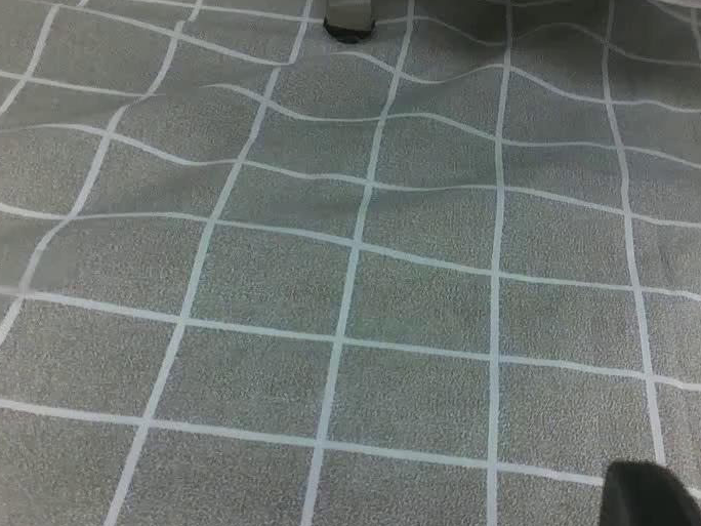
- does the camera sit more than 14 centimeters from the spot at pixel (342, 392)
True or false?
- true
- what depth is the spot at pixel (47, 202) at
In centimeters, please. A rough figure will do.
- roughly 32 centimeters
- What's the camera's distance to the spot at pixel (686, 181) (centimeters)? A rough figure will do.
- roughly 35 centimeters
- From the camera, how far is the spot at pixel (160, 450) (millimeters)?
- roughly 250 millimeters
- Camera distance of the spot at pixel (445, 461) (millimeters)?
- roughly 253 millimeters
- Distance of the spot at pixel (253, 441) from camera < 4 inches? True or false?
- false
